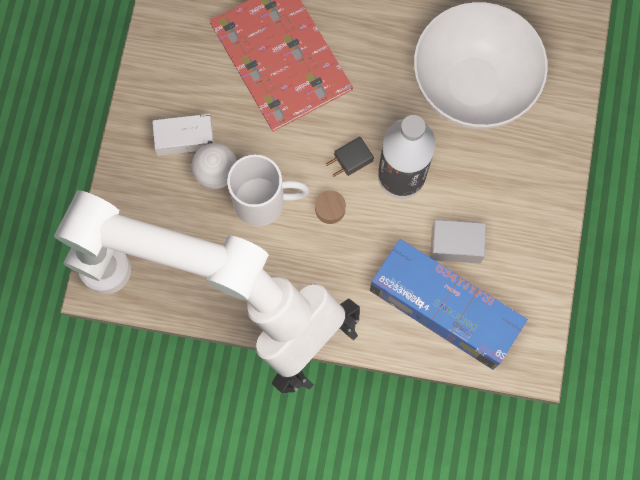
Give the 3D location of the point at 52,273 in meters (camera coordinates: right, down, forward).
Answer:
(-0.555, 0.070, 2.351)

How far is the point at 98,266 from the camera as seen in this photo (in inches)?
57.59

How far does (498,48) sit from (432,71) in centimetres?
10.4

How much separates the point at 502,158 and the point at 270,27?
0.39 metres

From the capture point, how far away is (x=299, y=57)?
5.430 feet

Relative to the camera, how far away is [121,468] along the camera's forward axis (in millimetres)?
2256

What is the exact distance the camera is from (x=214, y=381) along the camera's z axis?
7.537ft

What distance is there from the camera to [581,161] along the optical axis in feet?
5.34

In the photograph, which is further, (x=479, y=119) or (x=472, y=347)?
(x=479, y=119)

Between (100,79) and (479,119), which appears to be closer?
(479,119)

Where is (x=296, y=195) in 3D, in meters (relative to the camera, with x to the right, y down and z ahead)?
(-0.033, -0.062, 1.582)

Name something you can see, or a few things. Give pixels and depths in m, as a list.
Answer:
- ball (213, 165): 1.561 m
- bowl (480, 65): 1.659 m

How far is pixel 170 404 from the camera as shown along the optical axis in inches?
90.01

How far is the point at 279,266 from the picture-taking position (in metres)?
1.59

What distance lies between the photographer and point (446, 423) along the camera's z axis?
7.470 feet

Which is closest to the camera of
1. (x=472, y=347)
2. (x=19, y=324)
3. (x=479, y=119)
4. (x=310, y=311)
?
(x=310, y=311)

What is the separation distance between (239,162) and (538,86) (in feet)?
1.44

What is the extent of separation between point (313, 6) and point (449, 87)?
0.24 m
